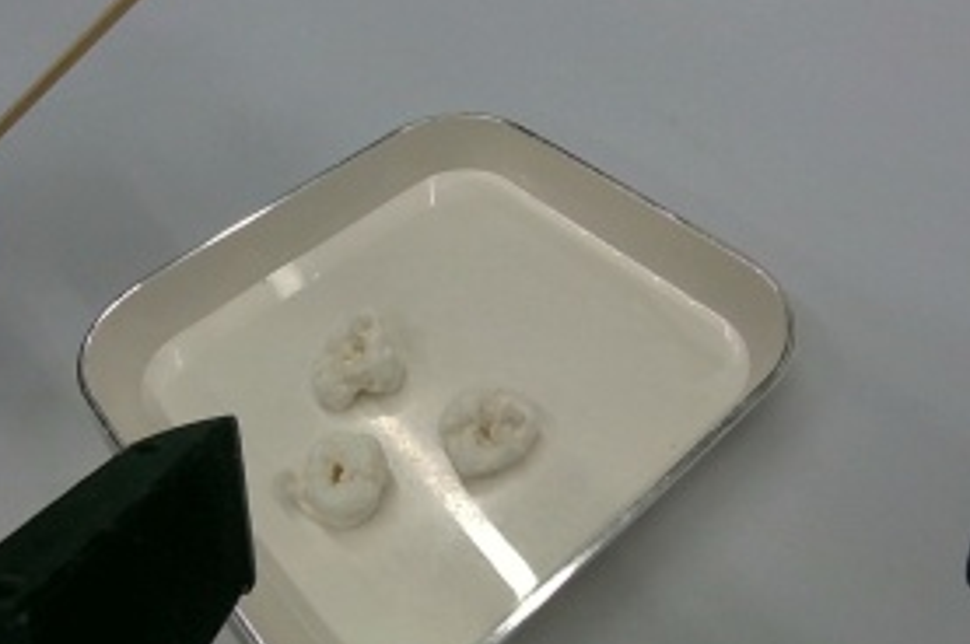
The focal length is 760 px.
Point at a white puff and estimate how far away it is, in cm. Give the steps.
Position in the image: (492, 418)
Edge pixels: (444, 447), (532, 412)
Size in the image = √((532 - 444)² + (447 - 412)²) = 95 px
Actual size ≈ 2.3 cm
Distance = focal length × actual size / size in the image = 760 × 2.3 / 95 = 18.4 cm
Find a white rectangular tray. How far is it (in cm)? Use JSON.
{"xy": [548, 292], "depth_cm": 22.4}
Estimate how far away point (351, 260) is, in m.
0.24
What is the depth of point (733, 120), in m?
0.27
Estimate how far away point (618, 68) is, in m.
0.30
